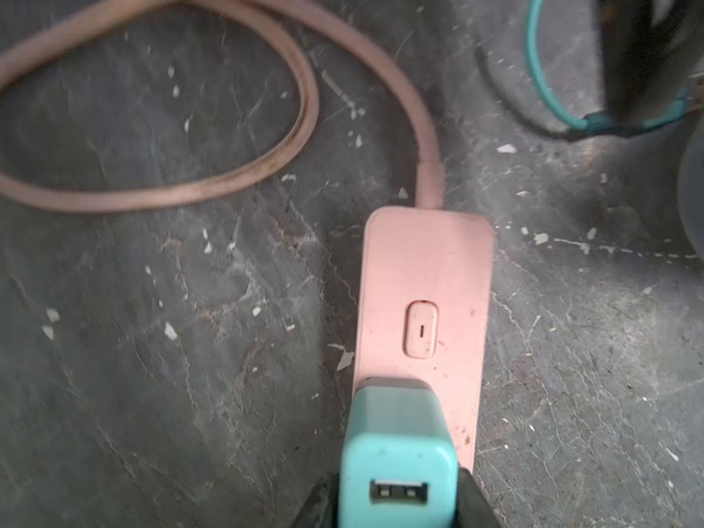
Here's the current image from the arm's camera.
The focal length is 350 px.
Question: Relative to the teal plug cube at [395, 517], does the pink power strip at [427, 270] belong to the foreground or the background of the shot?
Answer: the background

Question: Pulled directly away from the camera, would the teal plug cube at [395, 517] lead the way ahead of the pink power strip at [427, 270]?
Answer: no

